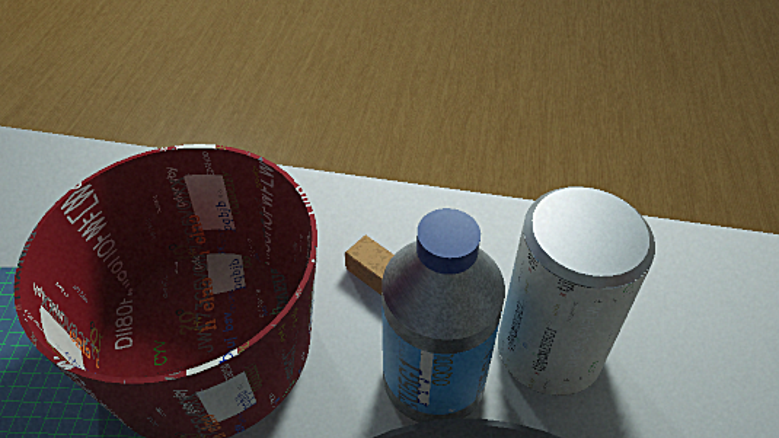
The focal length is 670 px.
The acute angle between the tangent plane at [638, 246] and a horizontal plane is 0°.
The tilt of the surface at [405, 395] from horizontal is 90°.
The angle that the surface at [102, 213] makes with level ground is 83°.
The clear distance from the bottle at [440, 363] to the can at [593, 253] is 1 cm.
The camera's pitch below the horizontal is 50°.
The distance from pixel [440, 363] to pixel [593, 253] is 9 cm.
